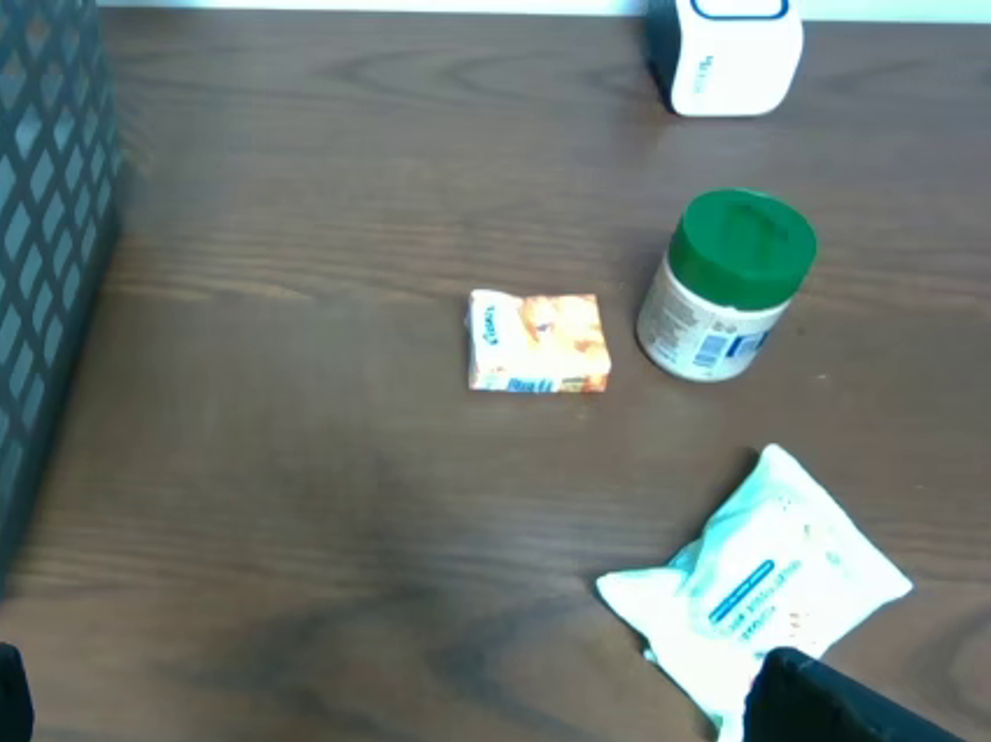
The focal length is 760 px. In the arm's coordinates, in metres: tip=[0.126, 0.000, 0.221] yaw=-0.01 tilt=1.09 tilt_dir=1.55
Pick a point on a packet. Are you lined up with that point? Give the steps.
Packet: at (779, 579)
Where the gripper would land, going straight down: below the picture
Gap right in the picture ≈ 0.178 m
Gap up in the picture ≈ 0.109 m
Picture right, in the arm's axes = (cos(yaw), sin(yaw)) = (cos(-0.01), sin(-0.01)) = (1.000, -0.010)
Picture up, in the arm's axes = (-sin(yaw), cos(yaw)) = (0.010, 1.000)
Move = gap right · picture right + gap up · picture up = 0.178 · (1.000, -0.010) + 0.109 · (0.010, 1.000) = (0.179, 0.107) m
New position = tip + move = (0.126, 0.000) + (0.179, 0.107) = (0.305, 0.107) m
Length of the move = √(0.179² + 0.107²) = 0.209 m
Lined up (within 0.02 m)? 0.209 ≥ 0.02, so no
